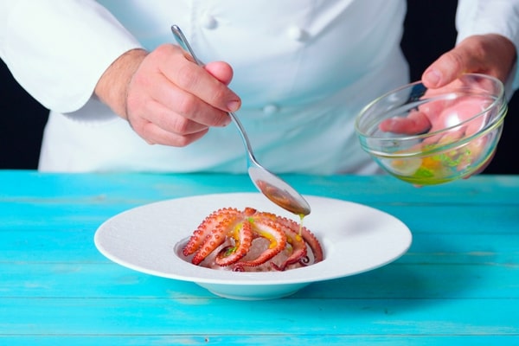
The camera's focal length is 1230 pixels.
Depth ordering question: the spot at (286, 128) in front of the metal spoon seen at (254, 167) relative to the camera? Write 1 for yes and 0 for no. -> 0
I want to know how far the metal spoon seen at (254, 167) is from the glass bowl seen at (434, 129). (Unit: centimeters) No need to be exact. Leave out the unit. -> 19
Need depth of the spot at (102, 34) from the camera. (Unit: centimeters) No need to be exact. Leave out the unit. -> 119
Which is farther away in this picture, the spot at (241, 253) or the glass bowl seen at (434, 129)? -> glass bowl seen at (434, 129)
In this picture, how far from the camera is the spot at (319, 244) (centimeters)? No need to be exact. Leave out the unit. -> 104
